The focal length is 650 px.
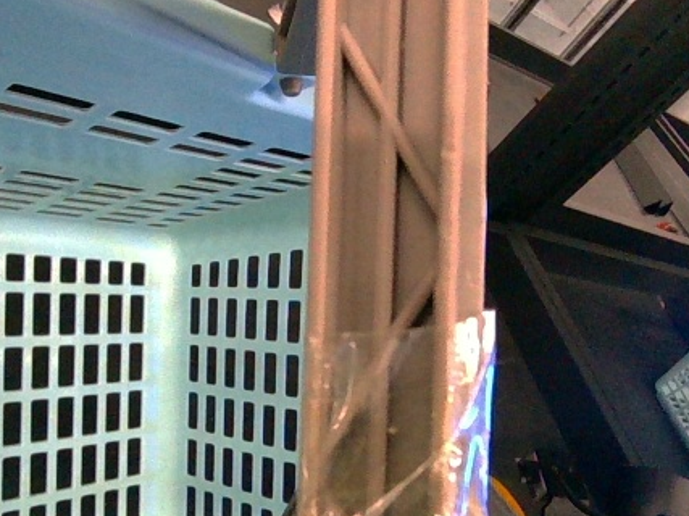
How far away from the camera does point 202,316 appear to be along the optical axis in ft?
1.090

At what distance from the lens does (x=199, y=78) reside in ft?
0.505

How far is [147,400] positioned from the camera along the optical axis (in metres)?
0.341

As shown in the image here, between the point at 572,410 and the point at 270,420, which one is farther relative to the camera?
the point at 572,410

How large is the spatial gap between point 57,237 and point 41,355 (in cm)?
6.0

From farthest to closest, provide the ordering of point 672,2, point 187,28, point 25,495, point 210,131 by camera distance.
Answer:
point 672,2, point 25,495, point 210,131, point 187,28

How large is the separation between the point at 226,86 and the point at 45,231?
0.196 meters

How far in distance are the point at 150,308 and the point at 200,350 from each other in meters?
0.037

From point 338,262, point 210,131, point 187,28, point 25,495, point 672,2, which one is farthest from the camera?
point 672,2

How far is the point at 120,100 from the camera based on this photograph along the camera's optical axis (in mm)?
161

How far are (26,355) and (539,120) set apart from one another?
0.787 m

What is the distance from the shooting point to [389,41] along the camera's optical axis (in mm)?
69

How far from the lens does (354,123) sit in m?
0.072

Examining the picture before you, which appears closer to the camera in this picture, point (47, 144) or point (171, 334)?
point (47, 144)

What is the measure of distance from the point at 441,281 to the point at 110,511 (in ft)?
1.041

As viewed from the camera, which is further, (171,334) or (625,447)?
(625,447)

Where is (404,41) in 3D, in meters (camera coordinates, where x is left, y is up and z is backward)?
(-0.006, 0.023, -0.069)

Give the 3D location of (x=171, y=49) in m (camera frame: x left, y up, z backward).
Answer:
(0.038, 0.046, -0.143)

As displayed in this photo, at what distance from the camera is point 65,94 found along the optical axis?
155 mm

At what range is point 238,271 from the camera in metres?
0.311

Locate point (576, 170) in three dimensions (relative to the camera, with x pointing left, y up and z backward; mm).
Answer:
(-356, 133, -1012)

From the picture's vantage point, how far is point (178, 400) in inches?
13.66

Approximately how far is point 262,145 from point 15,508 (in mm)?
225
